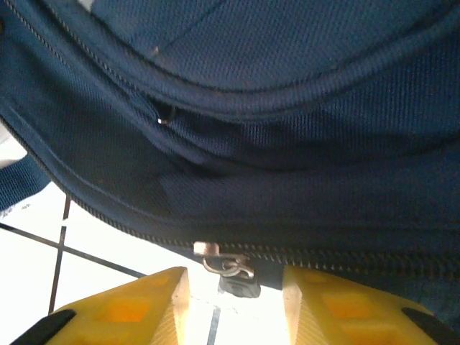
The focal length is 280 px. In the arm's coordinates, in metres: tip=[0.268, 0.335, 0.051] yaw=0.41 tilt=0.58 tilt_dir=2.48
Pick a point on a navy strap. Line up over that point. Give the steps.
Navy strap: at (23, 179)
Where the gripper would land: (241, 274)
Offset right in the picture ≈ -0.135 m
Offset up in the picture ≈ 0.037 m
Picture right, in the arm's axes = (cos(yaw), sin(yaw)) = (cos(0.41), sin(0.41)) = (0.917, 0.399)
Picture up, in the arm's axes = (-sin(yaw), cos(yaw)) = (-0.399, 0.917)
Move = offset right × picture right + offset up × picture up = -0.135 × (0.917, 0.399) + 0.037 × (-0.399, 0.917) = (-0.139, -0.020) m
Target = tip + move = (0.268, 0.335) + (-0.139, -0.020) = (0.129, 0.315) m
Length of the move = √((-0.139)² + (-0.020)²) = 0.140 m
Already lined up (within 0.02 m)? 0.140 ≥ 0.02, so no
